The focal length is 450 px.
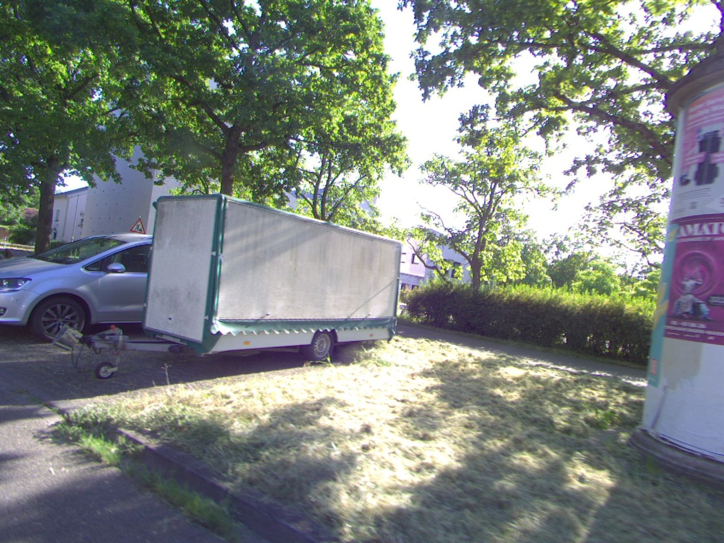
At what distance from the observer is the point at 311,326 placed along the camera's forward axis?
23.2 ft

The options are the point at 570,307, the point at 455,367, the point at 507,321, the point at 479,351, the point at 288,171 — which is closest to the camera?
the point at 455,367

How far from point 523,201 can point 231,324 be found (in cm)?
1576

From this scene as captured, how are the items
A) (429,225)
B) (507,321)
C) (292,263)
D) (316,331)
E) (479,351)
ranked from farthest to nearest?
1. (429,225)
2. (507,321)
3. (479,351)
4. (316,331)
5. (292,263)

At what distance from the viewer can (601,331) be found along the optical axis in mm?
14013

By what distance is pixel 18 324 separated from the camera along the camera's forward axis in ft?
20.9

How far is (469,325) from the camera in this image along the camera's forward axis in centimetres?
1740

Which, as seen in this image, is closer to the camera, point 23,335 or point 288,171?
point 23,335

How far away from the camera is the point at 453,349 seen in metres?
11.2

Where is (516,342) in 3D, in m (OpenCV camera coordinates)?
(5.39, 2.38, 15.16)

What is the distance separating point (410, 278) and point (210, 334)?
47.6 metres

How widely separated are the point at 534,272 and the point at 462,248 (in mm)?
38878

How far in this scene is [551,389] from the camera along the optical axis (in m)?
7.36

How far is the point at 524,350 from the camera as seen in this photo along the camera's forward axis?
45.1ft

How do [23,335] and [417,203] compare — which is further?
[417,203]

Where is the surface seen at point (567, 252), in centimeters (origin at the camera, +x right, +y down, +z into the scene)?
(3038, -276, 6423)

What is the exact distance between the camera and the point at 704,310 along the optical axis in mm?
4114

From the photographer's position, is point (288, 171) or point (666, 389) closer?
point (666, 389)

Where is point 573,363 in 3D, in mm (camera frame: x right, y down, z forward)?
(5976, 2504, 12230)

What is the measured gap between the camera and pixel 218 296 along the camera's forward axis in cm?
571

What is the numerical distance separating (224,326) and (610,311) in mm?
12879

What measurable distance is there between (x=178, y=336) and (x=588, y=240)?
12.7 meters

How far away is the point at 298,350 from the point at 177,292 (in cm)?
245
